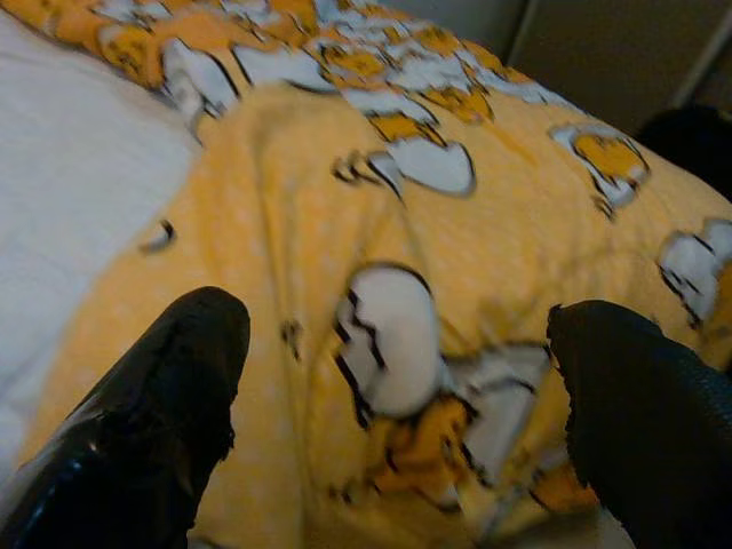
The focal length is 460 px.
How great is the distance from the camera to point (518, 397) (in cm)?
43.2

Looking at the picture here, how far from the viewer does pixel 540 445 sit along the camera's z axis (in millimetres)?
475

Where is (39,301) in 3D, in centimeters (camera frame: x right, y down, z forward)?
(-21.7, 2.1, 30.6)

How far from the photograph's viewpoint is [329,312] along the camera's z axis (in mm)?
339

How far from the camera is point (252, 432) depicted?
0.302 m

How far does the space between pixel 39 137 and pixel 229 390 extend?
1.578ft

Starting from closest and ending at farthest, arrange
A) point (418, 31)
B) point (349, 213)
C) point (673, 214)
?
point (349, 213) → point (673, 214) → point (418, 31)

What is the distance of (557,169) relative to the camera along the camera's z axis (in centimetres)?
57.2

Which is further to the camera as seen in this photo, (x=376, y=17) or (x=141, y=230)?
(x=376, y=17)

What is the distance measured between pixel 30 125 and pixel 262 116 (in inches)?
9.47

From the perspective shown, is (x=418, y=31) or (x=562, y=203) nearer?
(x=562, y=203)

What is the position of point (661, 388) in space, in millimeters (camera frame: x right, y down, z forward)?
(44, 18, 69)

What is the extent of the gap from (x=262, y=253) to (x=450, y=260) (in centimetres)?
17.0

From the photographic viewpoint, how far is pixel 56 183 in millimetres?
392

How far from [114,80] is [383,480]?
547mm

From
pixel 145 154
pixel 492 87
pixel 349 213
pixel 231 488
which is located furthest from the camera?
pixel 492 87

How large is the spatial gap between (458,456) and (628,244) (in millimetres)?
308

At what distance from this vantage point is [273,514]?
31.6cm

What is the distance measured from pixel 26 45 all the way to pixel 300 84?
0.395m

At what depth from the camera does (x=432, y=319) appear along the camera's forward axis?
0.354 meters

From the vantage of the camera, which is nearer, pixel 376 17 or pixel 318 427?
pixel 318 427

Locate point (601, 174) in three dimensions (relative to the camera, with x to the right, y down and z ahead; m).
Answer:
(0.297, -0.120, 0.584)

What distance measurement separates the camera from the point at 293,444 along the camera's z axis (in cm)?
31.6
